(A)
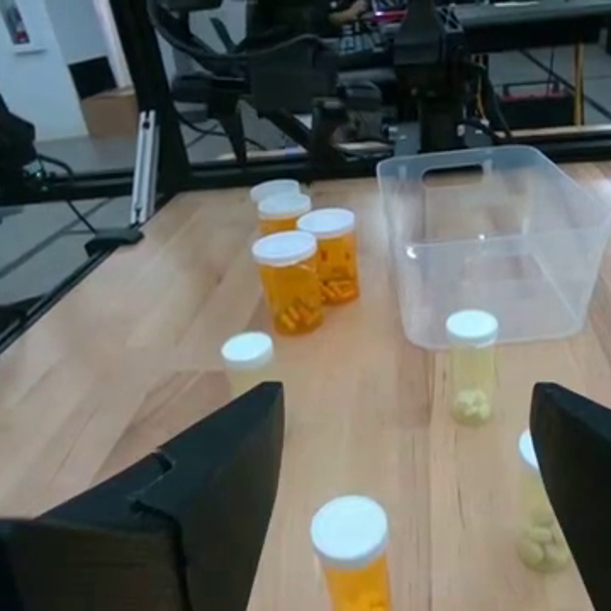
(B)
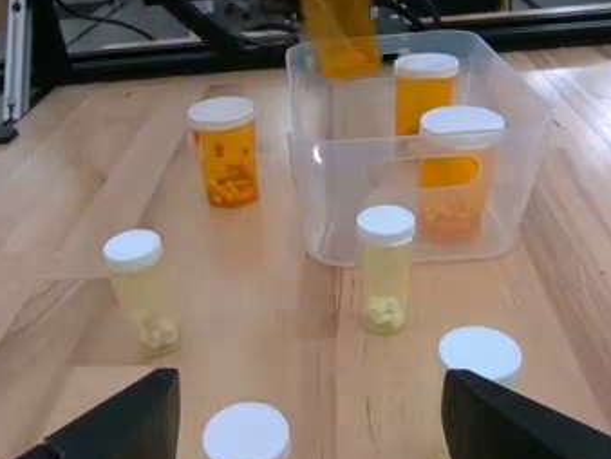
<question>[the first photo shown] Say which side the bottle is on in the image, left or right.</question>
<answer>right</answer>
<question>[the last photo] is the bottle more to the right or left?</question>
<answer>left</answer>
